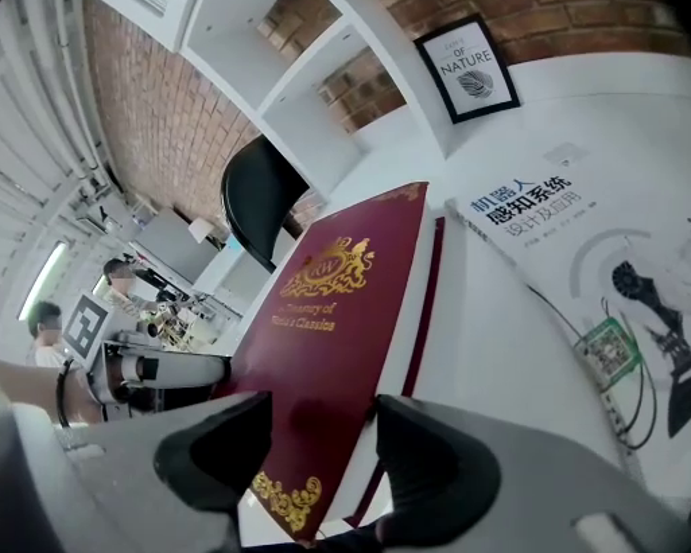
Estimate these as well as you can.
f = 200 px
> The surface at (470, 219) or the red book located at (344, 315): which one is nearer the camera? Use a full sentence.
Comparing how far the surface at (470, 219) and the red book located at (344, 315) are from the camera, the nearer is the red book located at (344, 315).
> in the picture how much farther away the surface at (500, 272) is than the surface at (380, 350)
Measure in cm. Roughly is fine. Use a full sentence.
Taking the surface at (380, 350) as the reference, the surface at (500, 272) is farther away by 4 centimetres.
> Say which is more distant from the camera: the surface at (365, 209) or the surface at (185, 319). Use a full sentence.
Of the surface at (365, 209) and the surface at (185, 319), the camera is farther from the surface at (185, 319).
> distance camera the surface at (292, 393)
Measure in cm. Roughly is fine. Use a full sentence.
From where the picture was taken, the surface at (292, 393) is about 10 centimetres away.
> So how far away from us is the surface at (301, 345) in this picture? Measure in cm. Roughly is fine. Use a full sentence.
The surface at (301, 345) has a depth from the camera of 12 centimetres.
